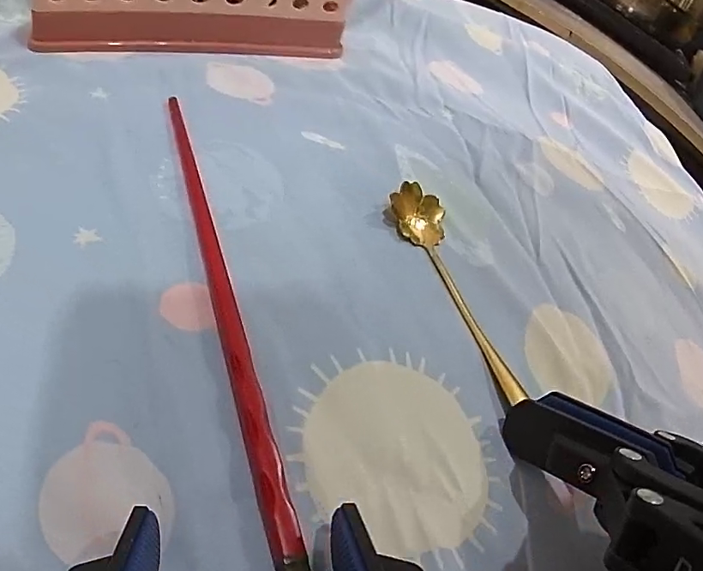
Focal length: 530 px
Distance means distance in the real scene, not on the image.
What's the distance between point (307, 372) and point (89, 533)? 78 mm
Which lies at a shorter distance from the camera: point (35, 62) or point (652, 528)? point (652, 528)
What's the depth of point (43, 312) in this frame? 139 mm
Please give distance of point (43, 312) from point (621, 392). 221 mm
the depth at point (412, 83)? 312 mm
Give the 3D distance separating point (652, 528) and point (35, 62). 309 mm
